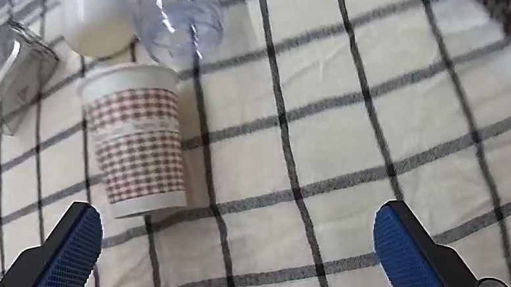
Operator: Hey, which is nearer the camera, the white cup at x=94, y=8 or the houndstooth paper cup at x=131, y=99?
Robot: houndstooth paper cup
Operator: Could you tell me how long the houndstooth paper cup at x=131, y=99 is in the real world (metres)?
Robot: 0.094
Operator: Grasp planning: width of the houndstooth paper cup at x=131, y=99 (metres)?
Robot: 0.058
